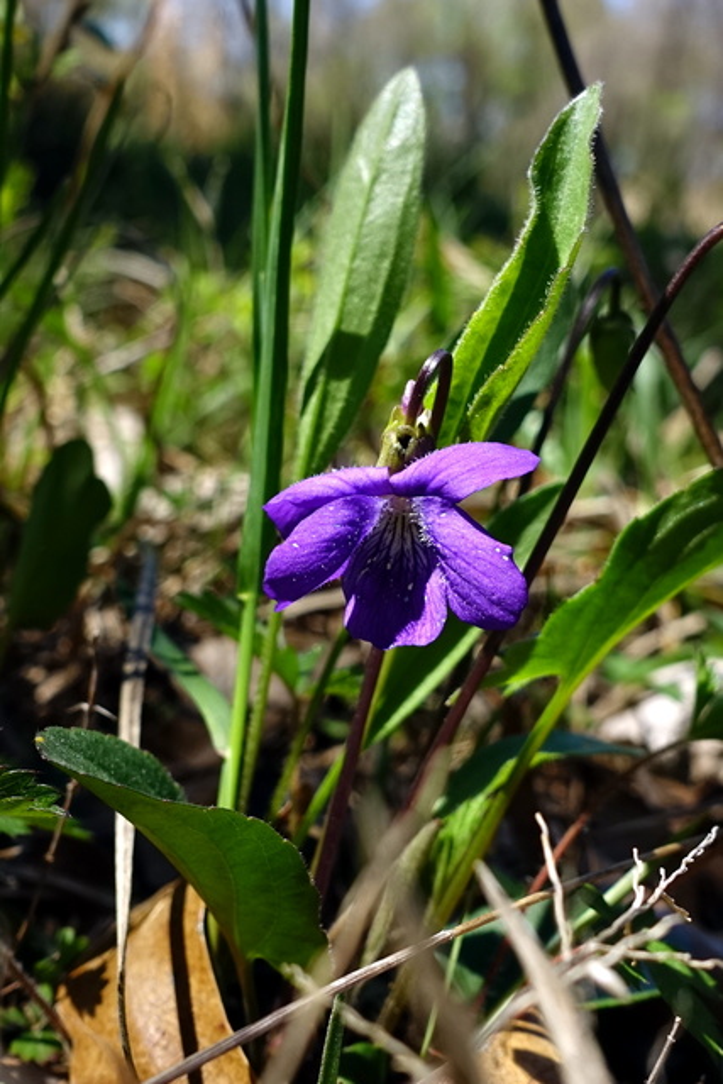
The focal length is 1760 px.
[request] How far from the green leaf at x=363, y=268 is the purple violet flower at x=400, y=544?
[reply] 0.039 m
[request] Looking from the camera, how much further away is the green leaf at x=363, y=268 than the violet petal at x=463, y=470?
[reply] 0.036 m
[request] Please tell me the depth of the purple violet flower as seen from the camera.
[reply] 0.151 m
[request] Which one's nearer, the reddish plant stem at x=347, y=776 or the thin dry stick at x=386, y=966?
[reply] The thin dry stick
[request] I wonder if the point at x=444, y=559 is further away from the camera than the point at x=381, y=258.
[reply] No
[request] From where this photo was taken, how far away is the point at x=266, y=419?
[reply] 0.169 m
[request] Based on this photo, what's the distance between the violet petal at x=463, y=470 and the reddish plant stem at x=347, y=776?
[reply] 0.033 m
